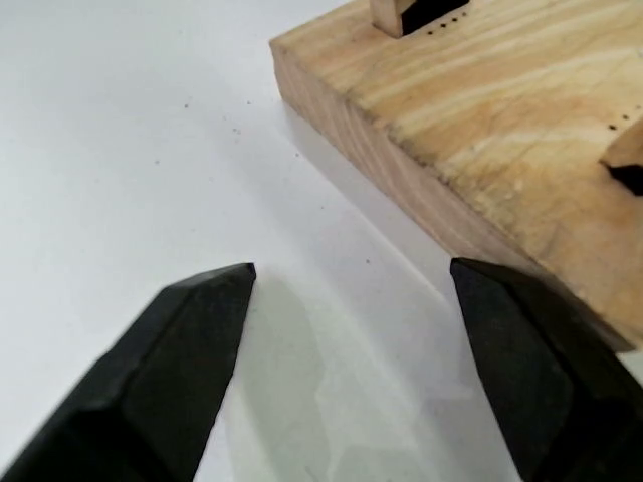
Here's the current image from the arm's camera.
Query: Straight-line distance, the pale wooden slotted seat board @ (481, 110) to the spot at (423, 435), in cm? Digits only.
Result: 9.8
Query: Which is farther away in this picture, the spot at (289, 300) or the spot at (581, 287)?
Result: spot at (289, 300)
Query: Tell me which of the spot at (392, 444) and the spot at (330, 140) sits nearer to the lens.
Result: spot at (392, 444)
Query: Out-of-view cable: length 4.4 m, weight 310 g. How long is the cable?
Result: 4.4 m
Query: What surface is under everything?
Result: It is a smooth white surface with a few dark specks.
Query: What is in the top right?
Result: It is a thick piece of light wood with dark openings and small holes.
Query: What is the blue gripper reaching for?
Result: The gripper is black, not blue; its target isn't clear.
